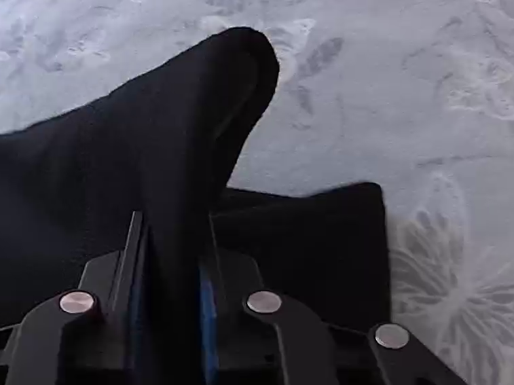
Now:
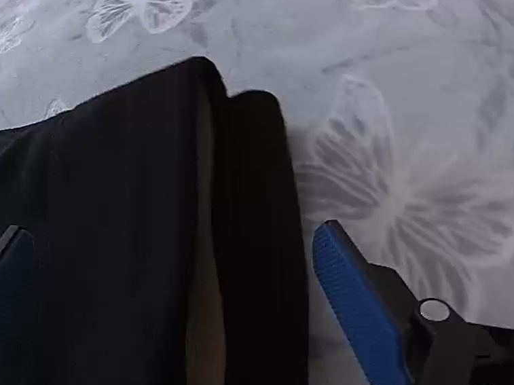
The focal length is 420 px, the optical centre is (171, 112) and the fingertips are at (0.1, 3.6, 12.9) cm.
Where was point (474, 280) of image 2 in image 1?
[506, 364]
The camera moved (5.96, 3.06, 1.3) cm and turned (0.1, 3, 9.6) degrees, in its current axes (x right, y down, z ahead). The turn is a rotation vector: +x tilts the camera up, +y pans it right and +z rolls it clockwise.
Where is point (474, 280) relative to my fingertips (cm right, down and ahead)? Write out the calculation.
Match in image 1: (506, 364)
Lens distortion: too large to triangulate
Depth by eye ~ 12.2 cm
Right of the camera ~ 11.8 cm
Down from the camera ~ 6.5 cm
From the fingertips = (right, down, depth) - fingertips = (11.8, 6.5, 12.2) - (0.1, 3.6, 12.9) = (11.7, 2.9, -0.7) cm
Is that point where the fingertips would close? no
